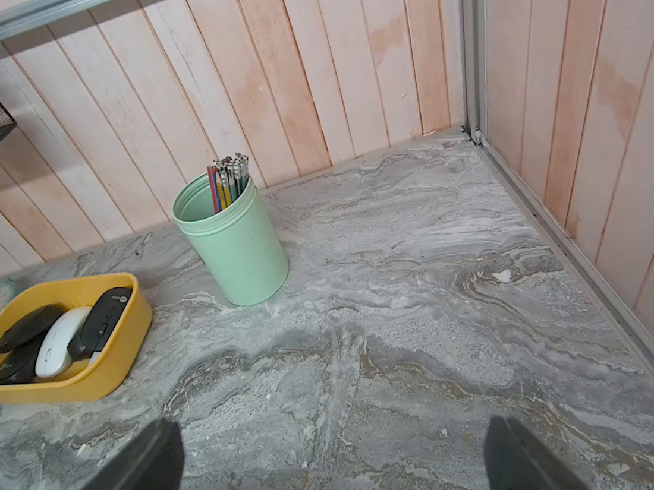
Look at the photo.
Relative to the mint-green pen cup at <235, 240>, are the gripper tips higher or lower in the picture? lower
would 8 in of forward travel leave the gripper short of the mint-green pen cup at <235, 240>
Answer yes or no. yes
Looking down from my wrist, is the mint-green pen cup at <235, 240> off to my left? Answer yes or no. yes
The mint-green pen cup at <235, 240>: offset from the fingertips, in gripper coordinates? left: 5.3 in / down: 6.8 in / forward: 15.0 in
